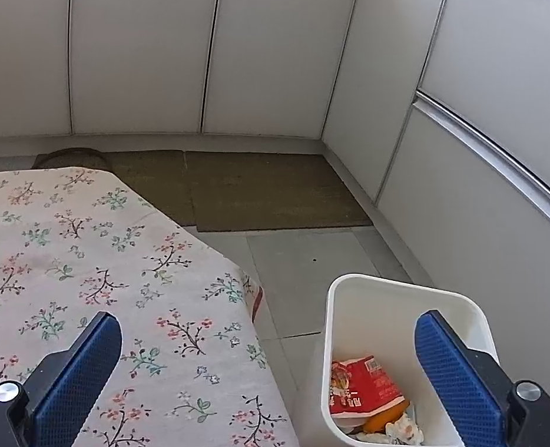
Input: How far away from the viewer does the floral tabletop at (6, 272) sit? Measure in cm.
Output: 32.6 centimeters
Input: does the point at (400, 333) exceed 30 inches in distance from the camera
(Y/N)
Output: N
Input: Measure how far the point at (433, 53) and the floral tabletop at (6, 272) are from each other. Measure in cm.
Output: 82.8 centimeters
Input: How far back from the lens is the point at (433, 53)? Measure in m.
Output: 0.652 meters
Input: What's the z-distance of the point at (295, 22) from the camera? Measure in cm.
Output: 91.2 centimeters
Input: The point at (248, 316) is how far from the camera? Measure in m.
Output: 0.369 meters
